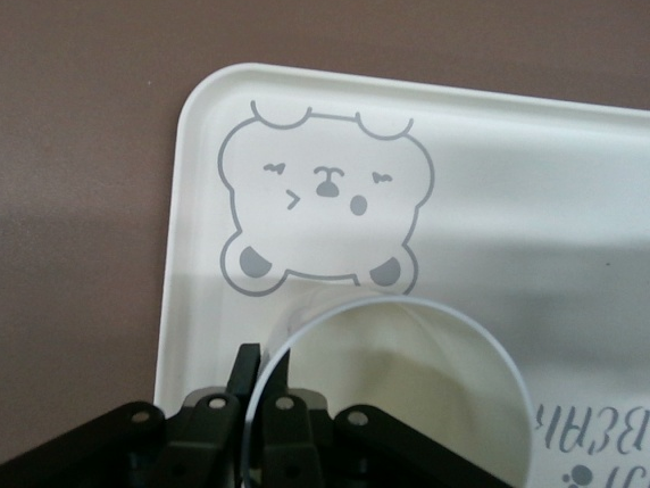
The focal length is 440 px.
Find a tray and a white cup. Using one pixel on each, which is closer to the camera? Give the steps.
Tray: pixel (497, 206), depth ≈ 21.7 cm
White cup: pixel (406, 356), depth ≈ 19.4 cm
Comparison: 19.4 < 21.7
Closer: white cup
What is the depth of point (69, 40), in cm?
20.1
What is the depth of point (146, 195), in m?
0.203
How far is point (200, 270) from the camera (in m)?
0.201
